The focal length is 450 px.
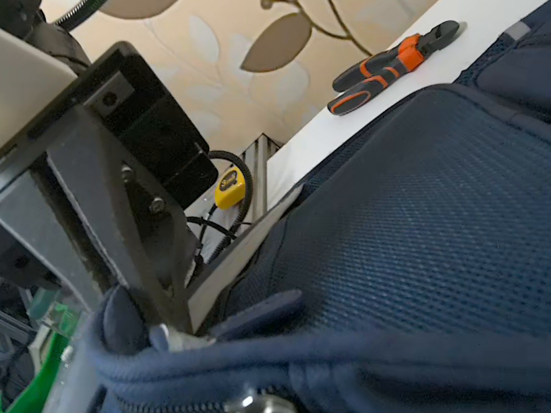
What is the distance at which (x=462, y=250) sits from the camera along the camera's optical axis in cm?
12.2

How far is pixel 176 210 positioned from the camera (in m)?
0.213

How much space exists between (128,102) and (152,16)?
486 mm

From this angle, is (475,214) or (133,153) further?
(133,153)

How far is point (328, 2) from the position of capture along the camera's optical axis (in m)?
0.615

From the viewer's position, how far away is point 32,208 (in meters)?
0.160

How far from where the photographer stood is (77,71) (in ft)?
0.708

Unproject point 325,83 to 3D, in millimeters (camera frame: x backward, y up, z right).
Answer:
(-681, 169, 68)

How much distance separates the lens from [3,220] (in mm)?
162

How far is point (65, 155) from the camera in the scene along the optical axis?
0.164 meters

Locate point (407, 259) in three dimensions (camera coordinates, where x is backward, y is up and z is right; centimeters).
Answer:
(-12.8, -1.3, 3.4)

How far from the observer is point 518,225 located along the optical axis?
0.390ft

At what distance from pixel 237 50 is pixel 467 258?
58.4cm

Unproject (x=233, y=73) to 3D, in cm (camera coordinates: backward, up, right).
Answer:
(-67.0, 18.5, -6.5)

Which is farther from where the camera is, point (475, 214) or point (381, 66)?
point (381, 66)

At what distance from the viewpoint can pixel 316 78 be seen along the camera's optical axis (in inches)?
26.67

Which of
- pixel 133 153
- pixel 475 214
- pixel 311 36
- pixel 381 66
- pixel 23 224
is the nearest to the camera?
pixel 475 214

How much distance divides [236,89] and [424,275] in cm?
60.1

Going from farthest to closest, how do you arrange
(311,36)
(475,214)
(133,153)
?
(311,36) → (133,153) → (475,214)

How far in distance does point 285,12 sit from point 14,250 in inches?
20.69

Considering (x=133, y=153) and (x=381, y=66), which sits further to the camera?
(x=381, y=66)

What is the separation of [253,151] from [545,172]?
1.975ft
